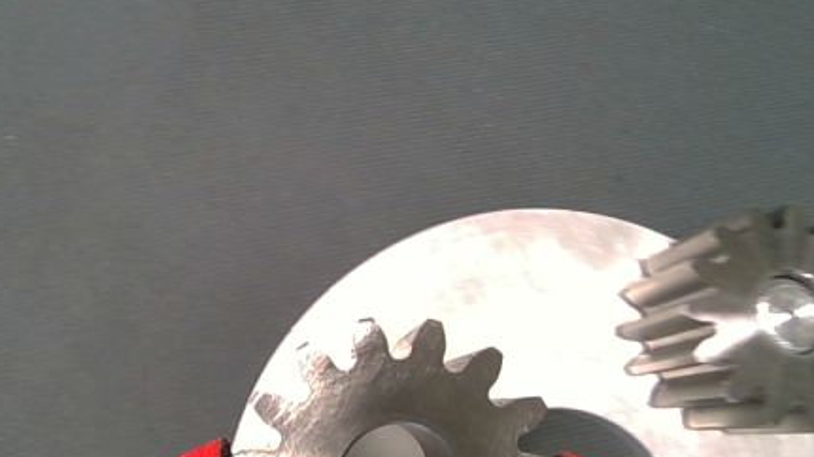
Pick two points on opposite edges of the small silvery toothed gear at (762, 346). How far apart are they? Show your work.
Actual size ≈ 3.9 cm
Opposite edges: (762, 214), (762, 429)
Apparent size = 429 − 214 = 215 px
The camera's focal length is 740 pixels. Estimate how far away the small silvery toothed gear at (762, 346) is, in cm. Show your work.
Distance = focal length × actual size ÷ apparent size = 740 × 3.9 ÷ 215 = 13.4 cm
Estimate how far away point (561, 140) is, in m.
0.17
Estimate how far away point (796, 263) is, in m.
0.13
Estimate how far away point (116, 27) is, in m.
0.17
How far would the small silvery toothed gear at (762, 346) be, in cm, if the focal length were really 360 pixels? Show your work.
Distance = focal length × actual size ÷ apparent size = 360 × 3.9 ÷ 215 = 6.5 cm
